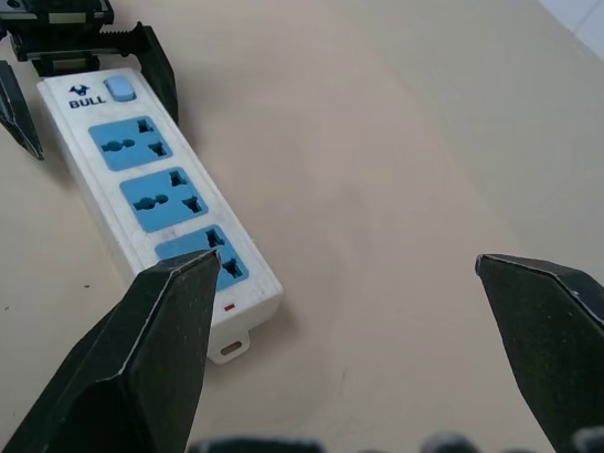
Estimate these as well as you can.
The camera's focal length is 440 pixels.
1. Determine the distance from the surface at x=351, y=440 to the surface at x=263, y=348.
It's about 6.1 cm.
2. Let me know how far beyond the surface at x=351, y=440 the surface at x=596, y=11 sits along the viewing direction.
30.2 cm more distance.
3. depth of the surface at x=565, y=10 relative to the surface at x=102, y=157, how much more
That's about 31.2 cm.
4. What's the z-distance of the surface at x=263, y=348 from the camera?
Estimated at 22.2 cm.
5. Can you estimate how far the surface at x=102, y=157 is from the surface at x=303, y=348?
The distance is about 14.2 cm.
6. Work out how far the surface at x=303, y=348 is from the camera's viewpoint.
It's about 22.9 cm away.
